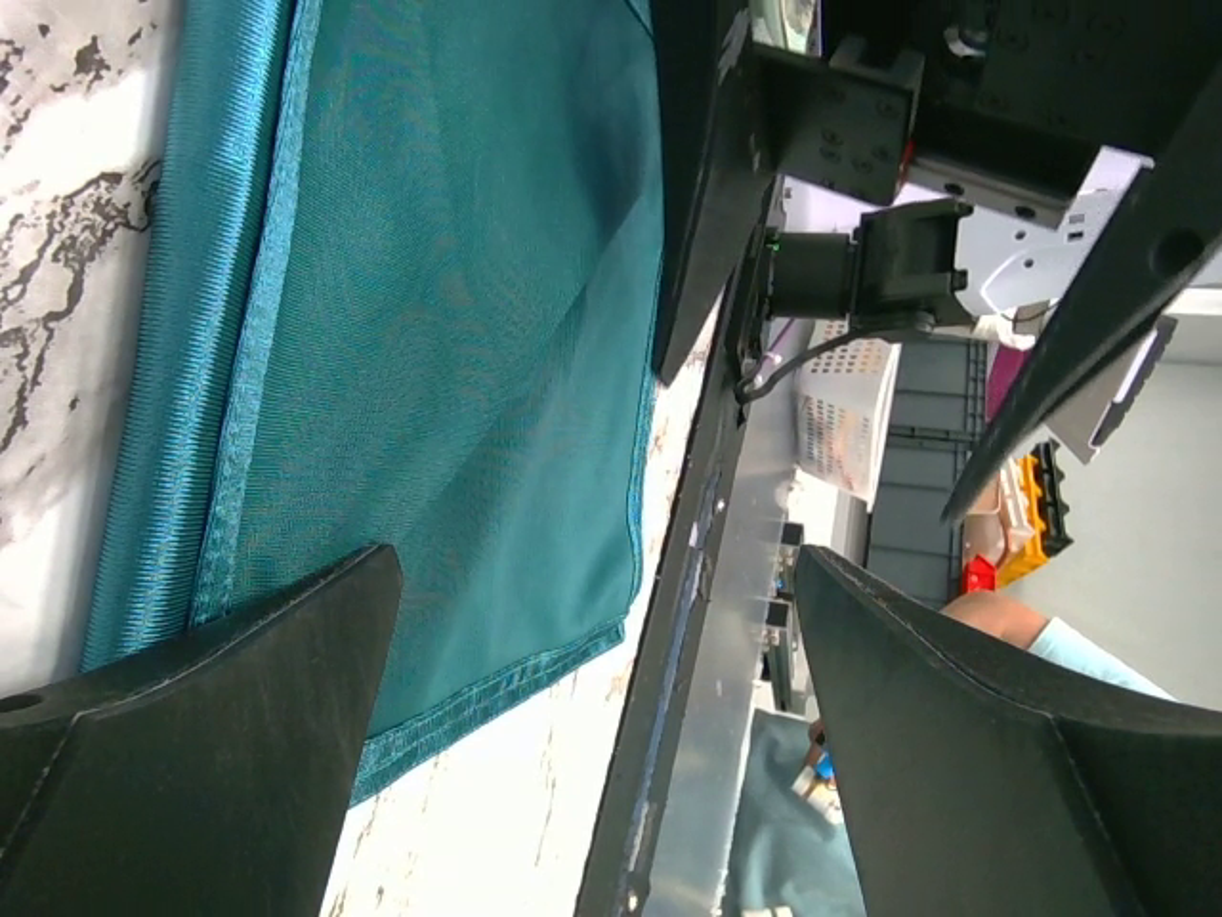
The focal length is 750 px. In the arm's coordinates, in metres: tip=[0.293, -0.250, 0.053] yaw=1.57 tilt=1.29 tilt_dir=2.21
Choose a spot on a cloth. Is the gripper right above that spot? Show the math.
Cloth: pixel (396, 335)
Spot straight below the gripper: (411, 538)
Offset right in the image ≈ -0.002 m
Offset up in the image ≈ 0.044 m
Image right, in the arm's axes = (cos(yaw), sin(yaw)) = (cos(1.57), sin(1.57)) = (0.001, 1.000)
Image up, in the arm's axes = (-sin(yaw), cos(yaw)) = (-1.000, 0.001)
Move = offset right × image right + offset up × image up = -0.002 × (0.001, 1.000) + 0.044 × (-1.000, 0.001) = (-0.044, -0.002) m
Goal = tip + move = (0.293, -0.250) + (-0.044, -0.002) = (0.249, -0.252) m
Distance to move = √((-0.044)² + (-0.002)²) = 0.044 m
Lined up (within 0.02 m)? 0.044 ≥ 0.02, so no
